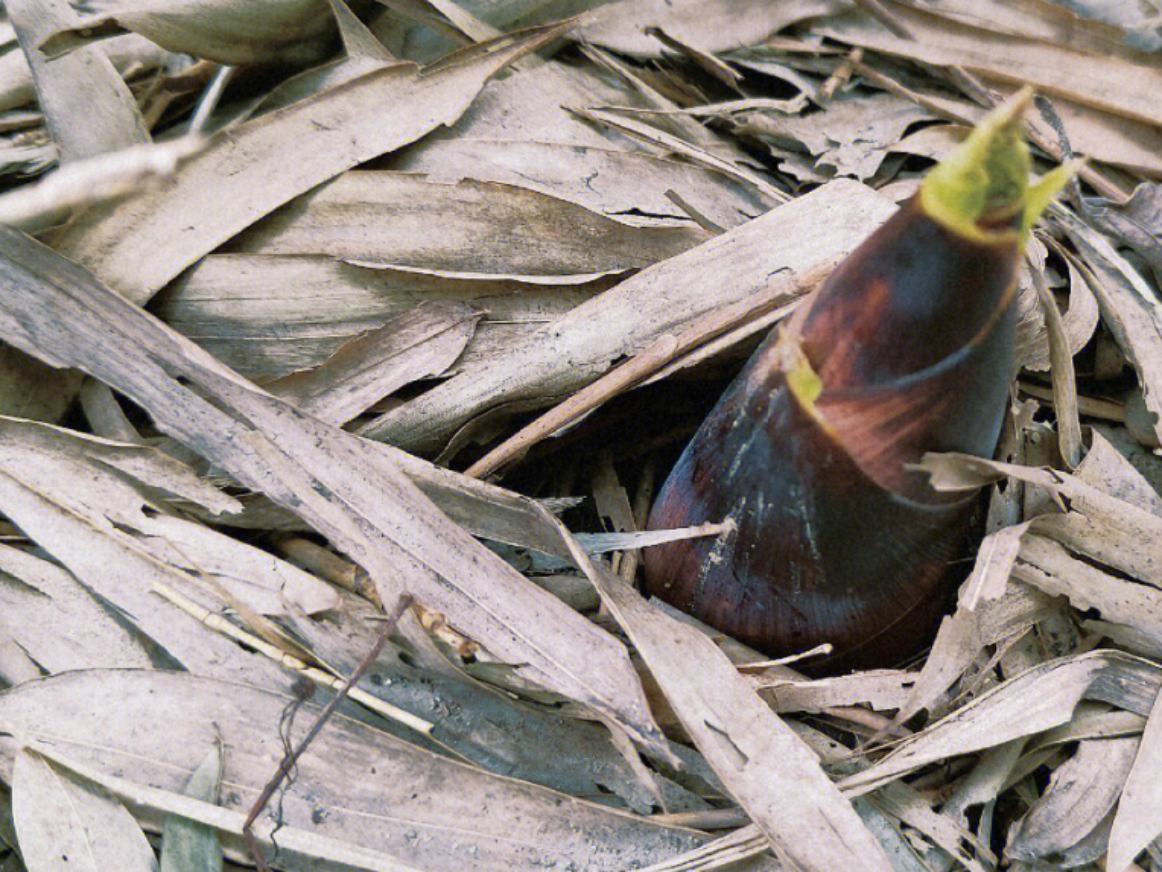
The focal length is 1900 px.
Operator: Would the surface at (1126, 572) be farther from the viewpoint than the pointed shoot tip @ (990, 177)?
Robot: Yep
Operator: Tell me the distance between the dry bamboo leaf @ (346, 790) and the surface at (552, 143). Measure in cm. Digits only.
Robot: 13.3
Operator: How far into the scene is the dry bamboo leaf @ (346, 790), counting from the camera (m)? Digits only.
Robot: 0.314
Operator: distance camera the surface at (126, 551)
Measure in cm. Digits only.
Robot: 33.2
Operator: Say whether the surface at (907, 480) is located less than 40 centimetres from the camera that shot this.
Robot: Yep
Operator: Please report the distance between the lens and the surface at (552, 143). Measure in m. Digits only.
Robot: 0.373
